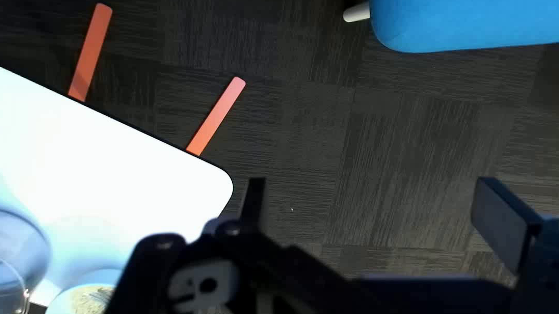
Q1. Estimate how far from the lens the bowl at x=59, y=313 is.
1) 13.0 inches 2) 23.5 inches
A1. 2

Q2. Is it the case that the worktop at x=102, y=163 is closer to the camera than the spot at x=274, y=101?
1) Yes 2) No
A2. 1

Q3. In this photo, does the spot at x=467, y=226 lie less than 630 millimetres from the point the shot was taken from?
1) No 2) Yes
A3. 1

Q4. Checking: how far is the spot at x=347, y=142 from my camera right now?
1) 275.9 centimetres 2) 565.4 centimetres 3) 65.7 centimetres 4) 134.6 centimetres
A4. 4

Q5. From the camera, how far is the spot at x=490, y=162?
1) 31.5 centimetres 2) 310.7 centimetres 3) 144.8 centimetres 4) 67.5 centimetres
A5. 3

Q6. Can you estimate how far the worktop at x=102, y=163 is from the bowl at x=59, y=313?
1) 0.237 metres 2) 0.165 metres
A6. 1

